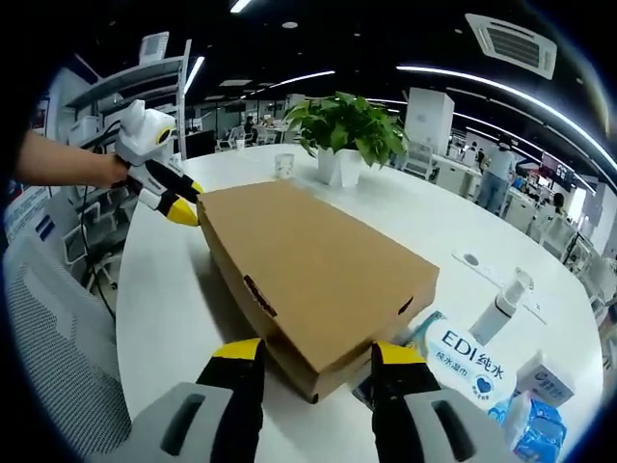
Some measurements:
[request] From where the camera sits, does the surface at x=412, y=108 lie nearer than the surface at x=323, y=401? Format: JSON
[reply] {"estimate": false}
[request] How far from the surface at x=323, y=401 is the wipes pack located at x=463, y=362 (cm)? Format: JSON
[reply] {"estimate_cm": 12.6}
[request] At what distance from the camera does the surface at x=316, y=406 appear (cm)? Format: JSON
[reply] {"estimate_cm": 14.2}
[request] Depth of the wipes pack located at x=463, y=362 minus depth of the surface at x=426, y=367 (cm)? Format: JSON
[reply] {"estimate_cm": 3.9}
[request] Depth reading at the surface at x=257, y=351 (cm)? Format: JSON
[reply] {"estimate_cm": 9.3}
